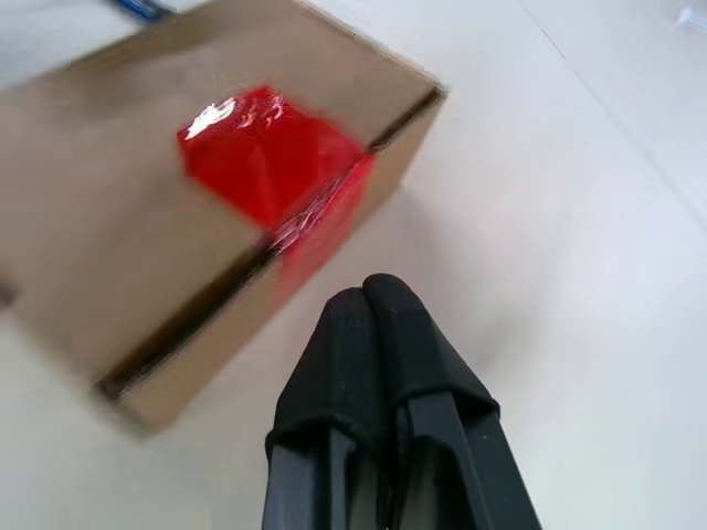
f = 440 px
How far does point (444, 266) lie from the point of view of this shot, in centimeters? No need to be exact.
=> 18
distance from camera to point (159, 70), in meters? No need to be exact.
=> 0.14
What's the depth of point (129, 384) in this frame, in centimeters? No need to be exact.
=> 9
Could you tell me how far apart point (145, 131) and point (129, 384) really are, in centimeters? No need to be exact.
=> 7
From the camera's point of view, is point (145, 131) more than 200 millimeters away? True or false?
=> False
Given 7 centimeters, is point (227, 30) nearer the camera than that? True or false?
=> False
